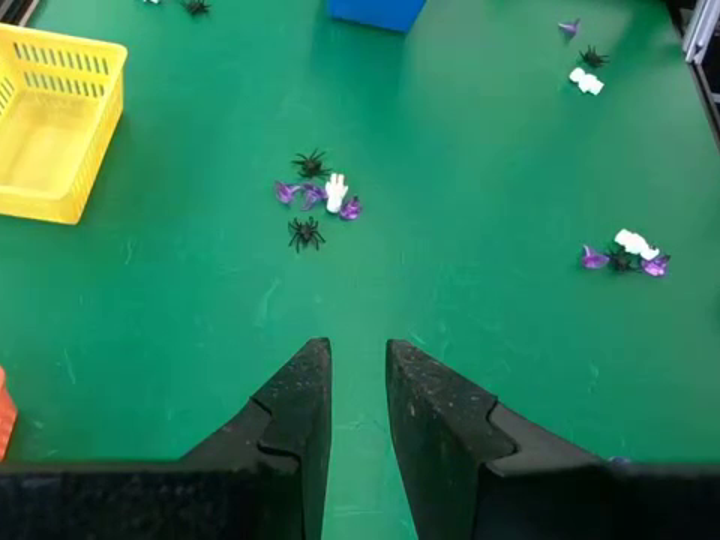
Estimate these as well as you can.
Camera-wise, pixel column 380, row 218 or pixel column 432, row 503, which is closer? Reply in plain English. Measured from the camera, the closer of pixel column 380, row 218 and pixel column 432, row 503 is pixel column 432, row 503.
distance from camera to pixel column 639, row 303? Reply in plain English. By my estimate, pixel column 639, row 303 is 43.3 cm from the camera.
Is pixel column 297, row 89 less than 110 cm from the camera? Yes
